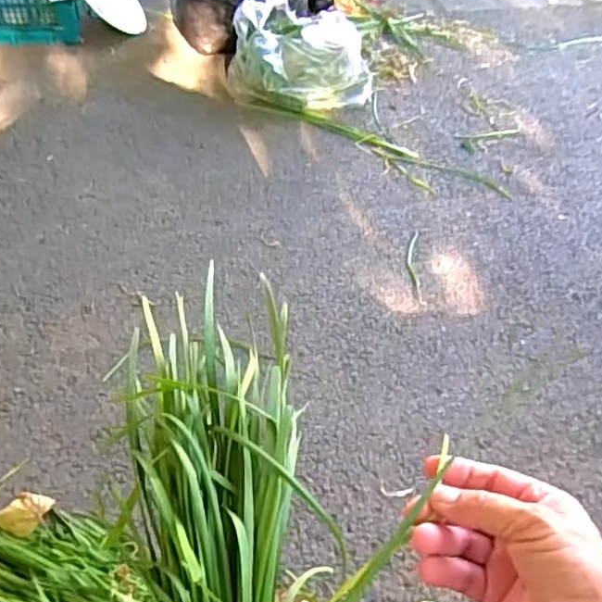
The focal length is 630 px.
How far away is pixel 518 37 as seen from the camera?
1.670 metres

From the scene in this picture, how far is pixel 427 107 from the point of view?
1429mm

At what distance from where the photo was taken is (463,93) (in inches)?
58.13

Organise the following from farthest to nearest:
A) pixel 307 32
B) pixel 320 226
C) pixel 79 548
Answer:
pixel 307 32 > pixel 320 226 > pixel 79 548

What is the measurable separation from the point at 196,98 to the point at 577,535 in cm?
127.9

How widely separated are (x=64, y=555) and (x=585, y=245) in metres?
1.008

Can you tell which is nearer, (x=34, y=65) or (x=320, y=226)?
(x=320, y=226)

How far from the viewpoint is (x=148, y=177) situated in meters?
1.219

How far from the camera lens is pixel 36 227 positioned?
1.116m

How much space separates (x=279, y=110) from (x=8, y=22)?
25.52 inches

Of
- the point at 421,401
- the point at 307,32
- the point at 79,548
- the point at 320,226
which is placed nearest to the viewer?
the point at 79,548

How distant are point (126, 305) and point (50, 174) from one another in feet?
1.187

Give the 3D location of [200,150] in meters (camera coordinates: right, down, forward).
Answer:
(-0.204, -0.305, 1.285)

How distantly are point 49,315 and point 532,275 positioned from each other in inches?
32.42

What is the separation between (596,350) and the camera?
102.6 cm

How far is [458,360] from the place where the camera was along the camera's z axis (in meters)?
1.001

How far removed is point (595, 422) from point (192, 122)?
37.82 inches

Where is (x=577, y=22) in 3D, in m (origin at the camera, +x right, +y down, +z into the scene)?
(0.760, -0.765, 1.746)

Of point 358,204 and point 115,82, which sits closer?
point 358,204

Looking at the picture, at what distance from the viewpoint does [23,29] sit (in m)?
1.439

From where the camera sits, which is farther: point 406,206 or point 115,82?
point 115,82

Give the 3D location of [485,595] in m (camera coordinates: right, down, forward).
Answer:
(0.102, 0.162, 0.345)

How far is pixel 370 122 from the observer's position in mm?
1387
